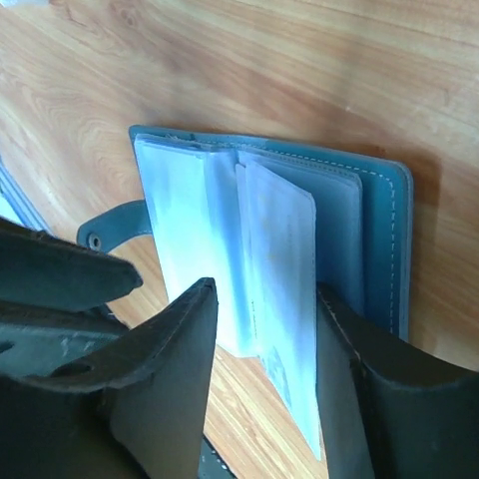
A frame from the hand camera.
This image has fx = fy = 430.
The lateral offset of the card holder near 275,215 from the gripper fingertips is 9 mm to the right.
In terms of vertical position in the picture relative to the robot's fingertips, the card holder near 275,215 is further up.
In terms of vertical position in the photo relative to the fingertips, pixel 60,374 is further down.
